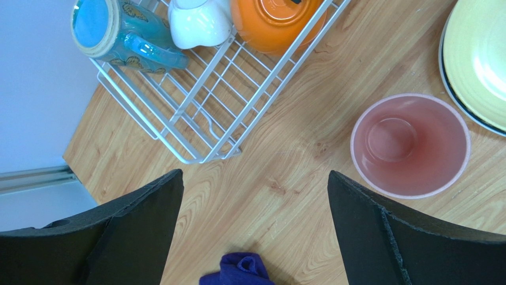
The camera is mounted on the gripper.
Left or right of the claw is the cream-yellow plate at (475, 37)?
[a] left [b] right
b
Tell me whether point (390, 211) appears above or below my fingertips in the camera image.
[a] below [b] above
a
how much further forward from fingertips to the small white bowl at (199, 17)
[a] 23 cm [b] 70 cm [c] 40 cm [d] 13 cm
a
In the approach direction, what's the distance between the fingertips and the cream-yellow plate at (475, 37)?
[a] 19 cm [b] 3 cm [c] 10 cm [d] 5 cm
a
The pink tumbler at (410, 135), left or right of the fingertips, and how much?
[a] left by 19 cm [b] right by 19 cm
b
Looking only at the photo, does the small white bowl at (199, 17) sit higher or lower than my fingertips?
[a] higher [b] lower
a
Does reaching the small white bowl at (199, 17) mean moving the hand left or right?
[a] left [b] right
a
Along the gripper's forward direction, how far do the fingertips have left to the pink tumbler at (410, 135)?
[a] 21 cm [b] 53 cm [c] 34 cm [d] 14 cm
d
